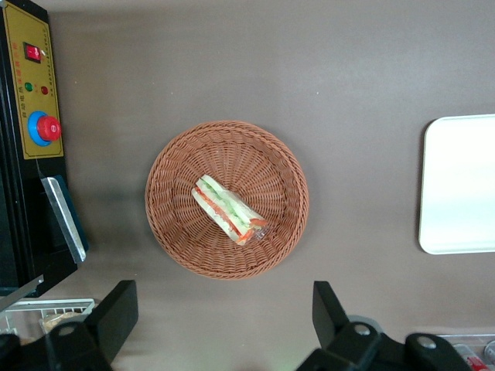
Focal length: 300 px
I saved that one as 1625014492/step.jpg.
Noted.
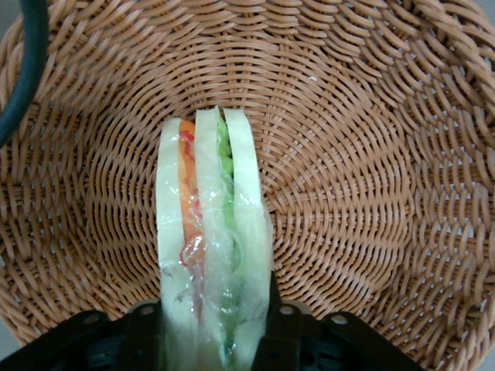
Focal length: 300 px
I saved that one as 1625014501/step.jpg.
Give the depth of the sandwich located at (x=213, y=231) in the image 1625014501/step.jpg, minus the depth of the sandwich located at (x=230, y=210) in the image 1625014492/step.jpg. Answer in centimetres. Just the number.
-37.0

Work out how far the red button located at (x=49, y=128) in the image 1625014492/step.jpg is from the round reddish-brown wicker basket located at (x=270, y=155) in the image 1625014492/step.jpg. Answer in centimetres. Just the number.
38.4

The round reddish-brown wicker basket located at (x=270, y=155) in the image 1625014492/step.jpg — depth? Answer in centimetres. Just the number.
54.3

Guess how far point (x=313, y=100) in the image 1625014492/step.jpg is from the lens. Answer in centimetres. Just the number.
54.8

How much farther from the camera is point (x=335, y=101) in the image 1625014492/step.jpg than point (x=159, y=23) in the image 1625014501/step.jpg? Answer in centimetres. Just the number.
38.6

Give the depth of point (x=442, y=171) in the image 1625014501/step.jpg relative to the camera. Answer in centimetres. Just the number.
17.0

